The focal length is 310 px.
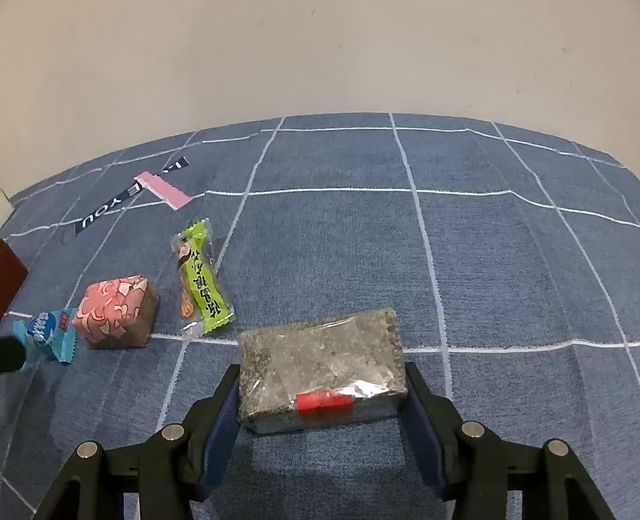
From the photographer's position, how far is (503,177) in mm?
223

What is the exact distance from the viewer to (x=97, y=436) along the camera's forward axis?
0.346 ft

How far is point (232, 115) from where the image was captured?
354mm

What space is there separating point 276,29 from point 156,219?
0.813 feet

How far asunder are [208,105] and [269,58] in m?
0.100

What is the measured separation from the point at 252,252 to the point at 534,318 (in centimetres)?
16.3

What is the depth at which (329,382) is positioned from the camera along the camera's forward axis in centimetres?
9.3

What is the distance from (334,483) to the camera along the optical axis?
92 mm

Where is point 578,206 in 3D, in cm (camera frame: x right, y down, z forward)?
(21.9, -5.2, 19.4)

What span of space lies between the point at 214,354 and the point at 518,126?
406 mm

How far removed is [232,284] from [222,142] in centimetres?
21.7

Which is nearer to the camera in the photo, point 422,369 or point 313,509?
point 313,509

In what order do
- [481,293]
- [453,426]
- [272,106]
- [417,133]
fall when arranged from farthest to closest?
1. [272,106]
2. [417,133]
3. [481,293]
4. [453,426]

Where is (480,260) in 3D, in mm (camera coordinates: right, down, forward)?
(92, -1, 161)

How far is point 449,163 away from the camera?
0.240 metres

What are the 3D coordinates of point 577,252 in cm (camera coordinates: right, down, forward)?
(17.7, -1.1, 15.9)

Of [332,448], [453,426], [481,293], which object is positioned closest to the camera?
[453,426]

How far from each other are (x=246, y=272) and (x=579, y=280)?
205 mm

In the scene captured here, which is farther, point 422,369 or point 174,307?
point 174,307

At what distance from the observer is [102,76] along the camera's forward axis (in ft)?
1.005

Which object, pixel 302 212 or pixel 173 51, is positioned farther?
pixel 173 51

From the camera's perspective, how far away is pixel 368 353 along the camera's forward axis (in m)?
0.099

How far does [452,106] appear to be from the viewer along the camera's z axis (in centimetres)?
31.1
